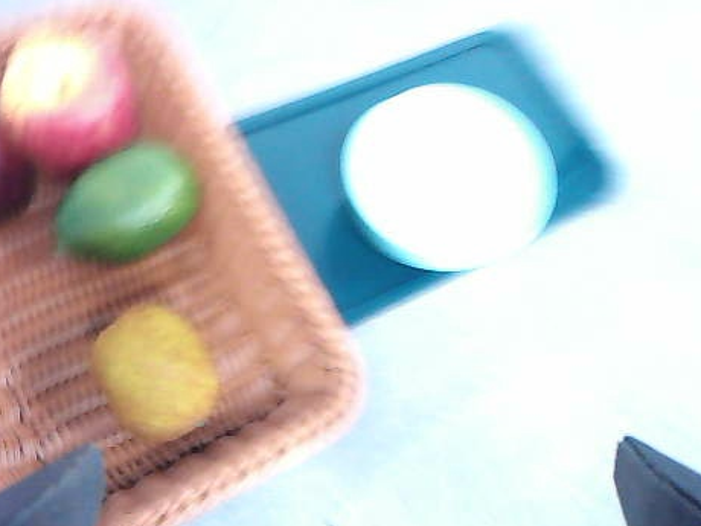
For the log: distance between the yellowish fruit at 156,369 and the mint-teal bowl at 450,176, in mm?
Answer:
224 millimetres.
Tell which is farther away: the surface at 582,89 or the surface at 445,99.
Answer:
The surface at 582,89.
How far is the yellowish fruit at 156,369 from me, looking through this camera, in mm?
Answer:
347 millimetres.
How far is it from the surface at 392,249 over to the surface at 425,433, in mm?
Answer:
115 millimetres.
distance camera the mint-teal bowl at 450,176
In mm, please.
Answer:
454 millimetres.
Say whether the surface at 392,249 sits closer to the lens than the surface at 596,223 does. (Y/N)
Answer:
Y.
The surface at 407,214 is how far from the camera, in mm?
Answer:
435 millimetres.
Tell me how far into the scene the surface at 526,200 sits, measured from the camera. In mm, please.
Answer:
435 millimetres.
